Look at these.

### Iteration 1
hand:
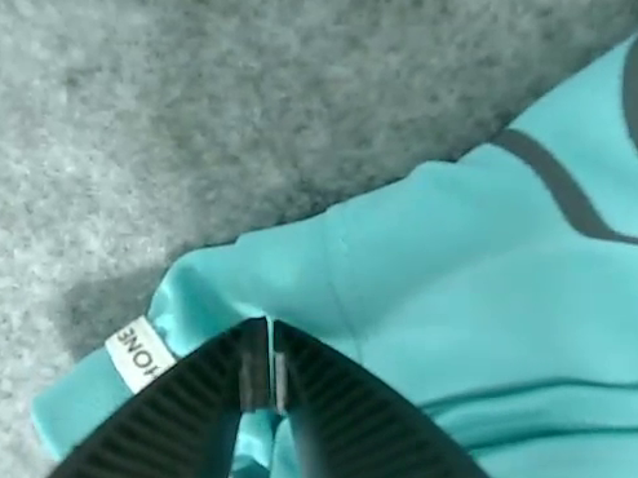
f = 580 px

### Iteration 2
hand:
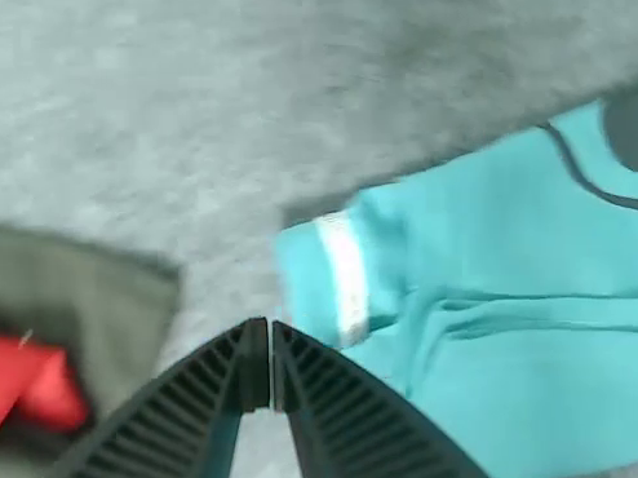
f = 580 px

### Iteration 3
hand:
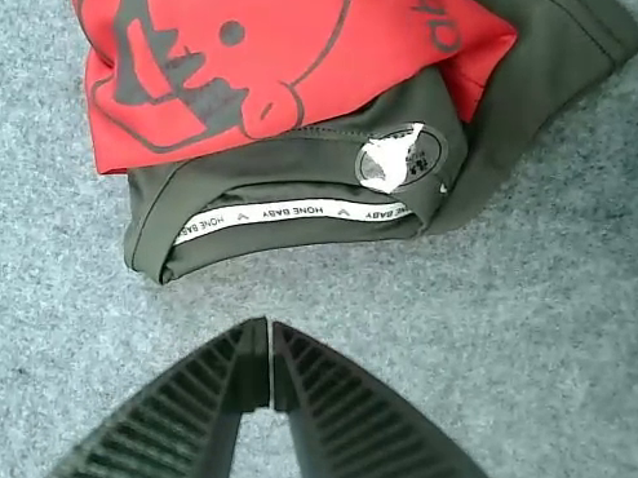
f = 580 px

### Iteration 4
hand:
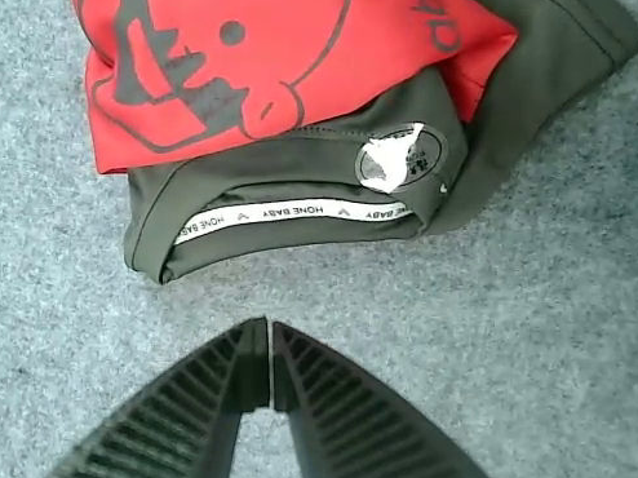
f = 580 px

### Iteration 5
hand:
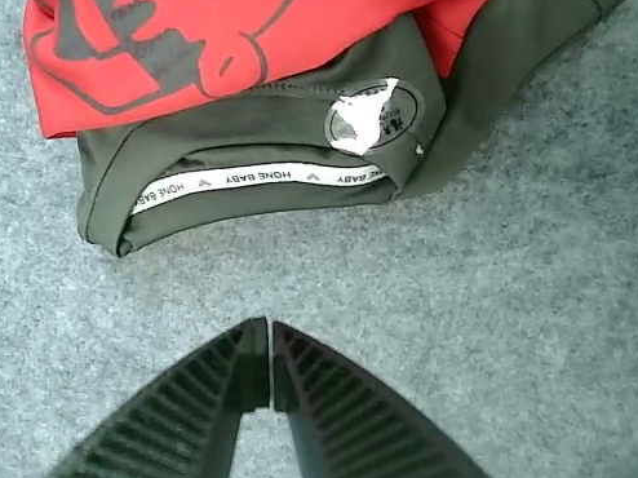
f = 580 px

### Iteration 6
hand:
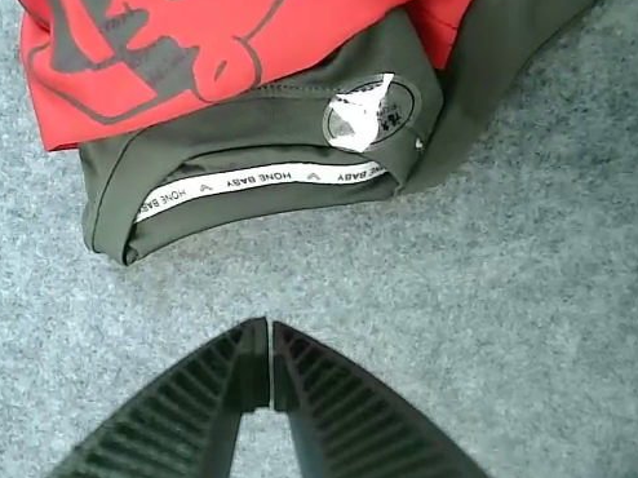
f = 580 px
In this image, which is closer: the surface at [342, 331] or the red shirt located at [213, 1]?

The red shirt located at [213, 1]

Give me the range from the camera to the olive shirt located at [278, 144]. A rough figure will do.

About 223 mm

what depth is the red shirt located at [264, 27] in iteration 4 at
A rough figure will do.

About 216 mm

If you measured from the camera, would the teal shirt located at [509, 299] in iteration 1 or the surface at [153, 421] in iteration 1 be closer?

The surface at [153, 421] in iteration 1

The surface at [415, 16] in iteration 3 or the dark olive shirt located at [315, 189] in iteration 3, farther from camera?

The dark olive shirt located at [315, 189] in iteration 3

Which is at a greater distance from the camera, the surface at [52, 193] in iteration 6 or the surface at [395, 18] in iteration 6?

The surface at [52, 193] in iteration 6

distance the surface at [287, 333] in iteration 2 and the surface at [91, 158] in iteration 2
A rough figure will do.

About 155 mm

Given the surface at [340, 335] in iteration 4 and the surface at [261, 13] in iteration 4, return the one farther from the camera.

The surface at [340, 335] in iteration 4

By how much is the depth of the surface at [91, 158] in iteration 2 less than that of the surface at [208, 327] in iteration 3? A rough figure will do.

48 mm

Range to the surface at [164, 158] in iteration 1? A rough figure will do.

About 116 mm

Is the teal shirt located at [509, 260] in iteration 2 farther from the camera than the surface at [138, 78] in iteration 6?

Yes

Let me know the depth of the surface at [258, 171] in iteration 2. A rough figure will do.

About 242 mm

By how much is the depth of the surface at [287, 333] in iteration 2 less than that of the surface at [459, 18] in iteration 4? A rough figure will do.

84 mm

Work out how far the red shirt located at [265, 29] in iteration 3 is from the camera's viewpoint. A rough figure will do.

About 215 mm

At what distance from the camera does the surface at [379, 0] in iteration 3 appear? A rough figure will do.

About 204 mm

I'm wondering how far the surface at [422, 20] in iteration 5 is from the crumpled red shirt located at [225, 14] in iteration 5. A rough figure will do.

About 72 mm

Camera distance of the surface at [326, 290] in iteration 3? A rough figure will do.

About 279 mm

